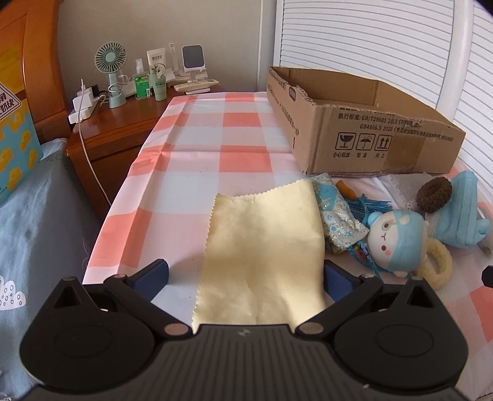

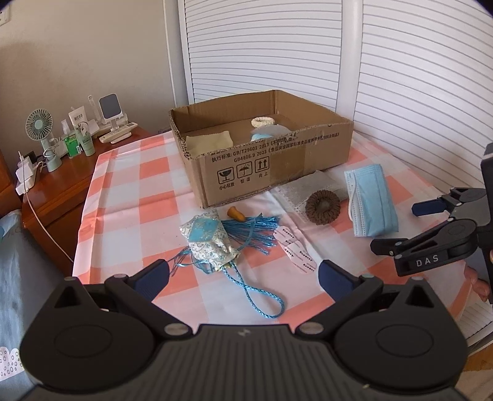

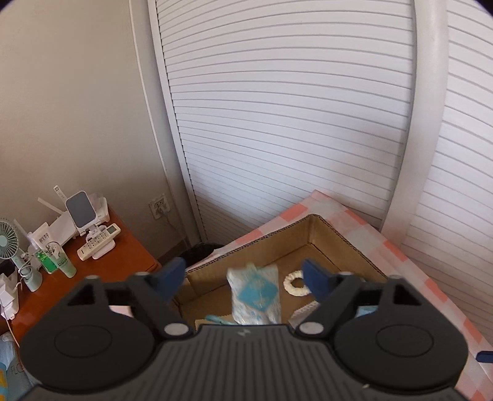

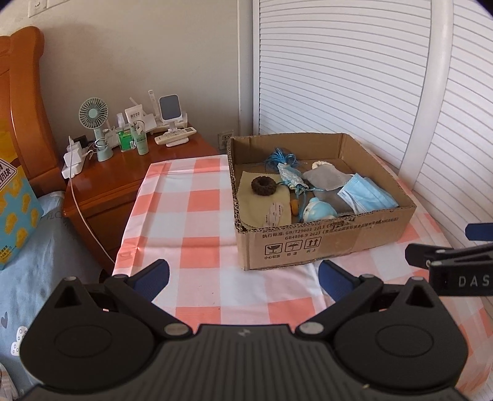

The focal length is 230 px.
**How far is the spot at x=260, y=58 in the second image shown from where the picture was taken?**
~628 mm.

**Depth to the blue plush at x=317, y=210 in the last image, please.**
~291 mm.

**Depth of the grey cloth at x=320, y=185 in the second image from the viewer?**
~297 mm.

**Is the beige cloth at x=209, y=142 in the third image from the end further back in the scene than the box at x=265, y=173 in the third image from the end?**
Yes.

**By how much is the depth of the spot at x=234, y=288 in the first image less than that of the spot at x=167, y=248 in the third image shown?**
922 mm.

